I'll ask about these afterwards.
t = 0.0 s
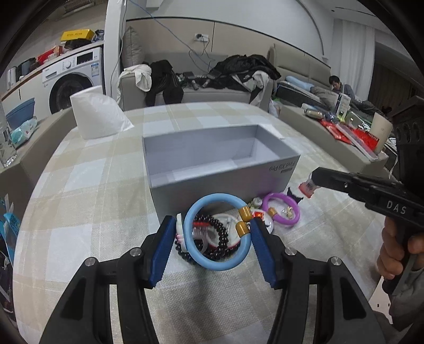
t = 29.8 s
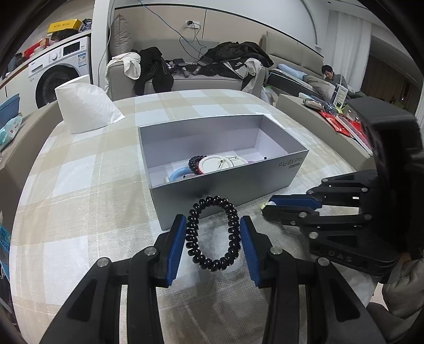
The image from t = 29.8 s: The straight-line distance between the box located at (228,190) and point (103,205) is 14.1 cm.
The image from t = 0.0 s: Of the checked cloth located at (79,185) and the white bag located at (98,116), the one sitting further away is the white bag.
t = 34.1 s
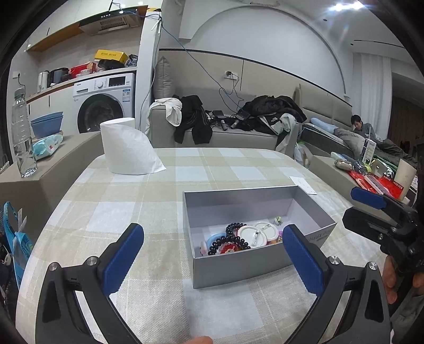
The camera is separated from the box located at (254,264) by 14.3 cm.
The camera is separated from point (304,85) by 173.6 cm.
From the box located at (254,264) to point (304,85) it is 248.3 cm.
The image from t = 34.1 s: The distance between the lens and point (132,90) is 106.4 cm.
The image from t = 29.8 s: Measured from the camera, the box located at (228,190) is 14.9 cm away.
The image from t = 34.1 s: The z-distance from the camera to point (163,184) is 31.8 cm.
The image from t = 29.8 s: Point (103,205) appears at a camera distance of 15.6 cm.
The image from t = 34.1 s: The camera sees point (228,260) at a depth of 12.6 cm.
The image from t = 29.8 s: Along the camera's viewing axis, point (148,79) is 91.3 cm out.
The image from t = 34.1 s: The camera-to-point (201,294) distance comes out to 13.9 cm.
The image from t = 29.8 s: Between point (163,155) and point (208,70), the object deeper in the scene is point (208,70).
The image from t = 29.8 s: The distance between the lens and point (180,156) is 20.4 cm.
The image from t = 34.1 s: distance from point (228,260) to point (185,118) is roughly 121.4 cm
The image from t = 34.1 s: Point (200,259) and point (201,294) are 6.2 cm apart.
